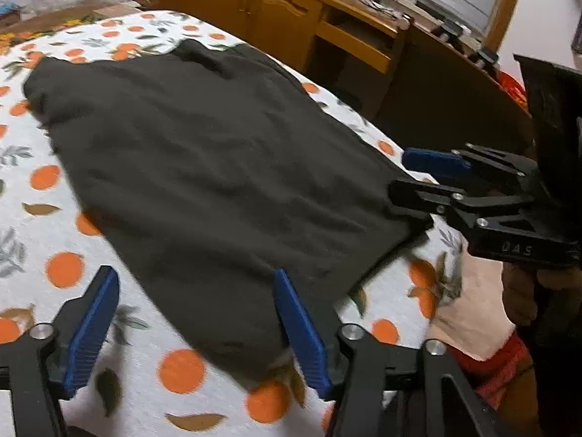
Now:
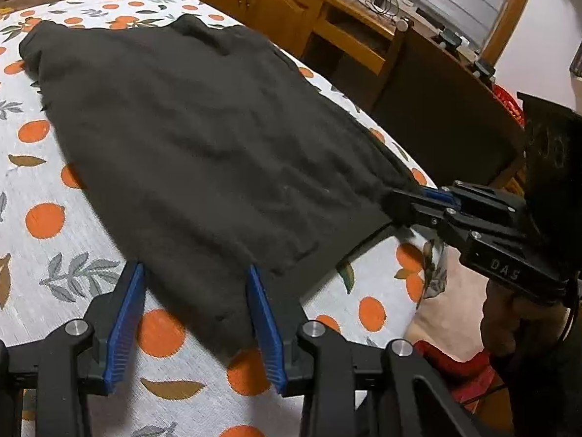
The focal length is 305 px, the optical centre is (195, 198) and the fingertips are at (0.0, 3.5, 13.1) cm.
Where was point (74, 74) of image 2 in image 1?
[80, 116]
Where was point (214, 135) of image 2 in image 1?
[224, 171]
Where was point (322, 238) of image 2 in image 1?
[339, 261]
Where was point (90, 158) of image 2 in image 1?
[103, 203]
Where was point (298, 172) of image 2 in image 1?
[310, 199]
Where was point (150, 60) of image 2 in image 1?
[154, 95]
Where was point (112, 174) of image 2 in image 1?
[127, 222]
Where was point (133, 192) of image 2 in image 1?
[147, 235]
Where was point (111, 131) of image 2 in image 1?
[122, 174]
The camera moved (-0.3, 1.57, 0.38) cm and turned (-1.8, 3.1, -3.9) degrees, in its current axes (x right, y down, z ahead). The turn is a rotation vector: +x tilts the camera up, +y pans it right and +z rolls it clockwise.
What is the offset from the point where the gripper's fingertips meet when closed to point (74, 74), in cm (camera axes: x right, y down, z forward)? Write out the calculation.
Match in image 1: (80, 116)
Lens distortion: too large to triangulate
Depth by eye ≈ 17.1 cm
Right of the camera ≈ -7.7 cm
Down from the camera ≈ -7.8 cm
Offset = (right, down, depth) - fingertips = (-7.7, -7.8, 17.1) - (0.0, 3.5, 13.1) = (-7.7, -11.3, 4.0) cm
Would closing now pinch that exact spot? no
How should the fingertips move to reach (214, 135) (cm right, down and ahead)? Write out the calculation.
Match in image 1: (224, 171)
Lens distortion: small
With the camera's turn undone = (224, 171) rotated by (1.8, -3.1, 3.9) degrees = (210, 163)
Parallax in y = 163 - 135 = 28 px
Pixels from centre = 163 - 198 = -35 px
Depth = (focal length * move down - pixels from centre * move ahead) / parallax = (305 * 1.57 - (-35) * 0.38) / 28 = (478.85 - (-13.3)) / 28 = 492.15 / 28 = 17.6 cm
Right of the camera = (x - centre x) * depth / focal length = (214 - 195) * 17.6 / 305 = 1.1 cm
Down from the camera = (y - centre y) * depth / focal length = (135 - 198) * 17.6 / 305 = -3.6 cm
Offset = (right, down, depth) - fingertips = (1.1, -3.6, 17.6) - (0.0, 3.5, 13.1) = (1.1, -7.1, 4.5) cm
Would closing now pinch that exact spot? no
